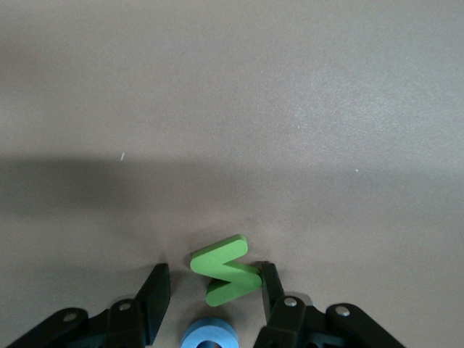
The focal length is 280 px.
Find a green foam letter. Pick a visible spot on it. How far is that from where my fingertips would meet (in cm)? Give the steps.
Where the fingertips would meet: at (215, 277), depth ≈ 16.4 cm
Green foam letter: at (239, 278), depth ≈ 14.9 cm
Forward = object depth - fingertip depth = 14.9 - 16.4 = -1.5 cm
Right of the fingertips ≈ 1.4 cm
Down from the fingertips ≈ -0.5 cm
Straight-line distance = sqrt(forward^2 + right^2 + down^2) = sqrt((-1.5)^2 + 1.4^2 + (-0.5)^2) = 2.1 cm
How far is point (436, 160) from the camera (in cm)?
15.6
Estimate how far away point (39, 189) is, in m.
0.148
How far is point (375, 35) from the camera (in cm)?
14.8
